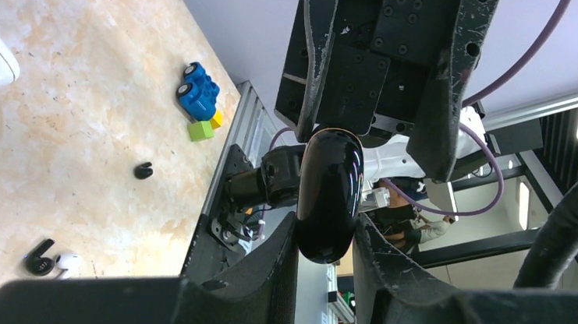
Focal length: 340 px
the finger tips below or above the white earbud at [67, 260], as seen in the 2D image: above
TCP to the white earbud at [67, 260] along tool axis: 45 mm
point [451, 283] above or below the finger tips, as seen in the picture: below
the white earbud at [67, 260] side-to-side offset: left: 218 mm
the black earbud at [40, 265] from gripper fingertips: 255 mm
